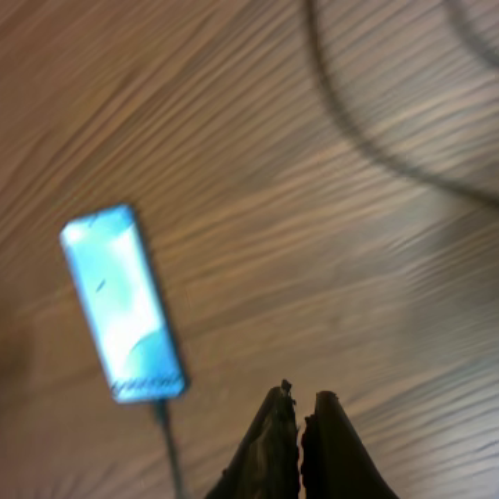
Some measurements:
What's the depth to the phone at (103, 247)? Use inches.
14.1in
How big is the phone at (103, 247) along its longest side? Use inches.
6.2in
